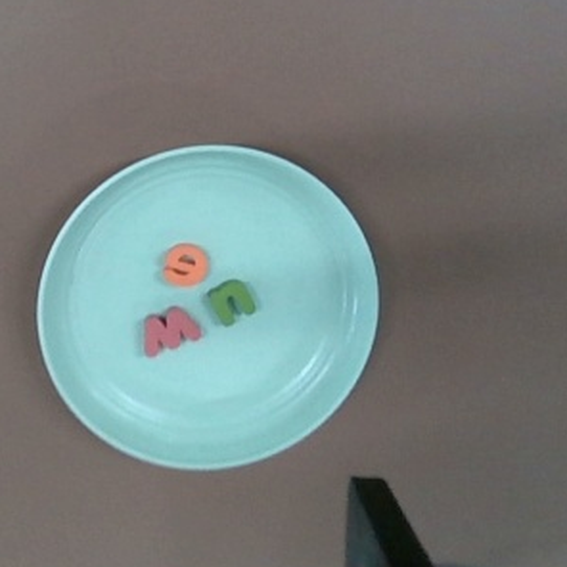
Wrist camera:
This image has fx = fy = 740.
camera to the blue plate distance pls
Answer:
It's roughly 18.3 in from the lens.
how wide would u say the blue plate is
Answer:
7.8 in
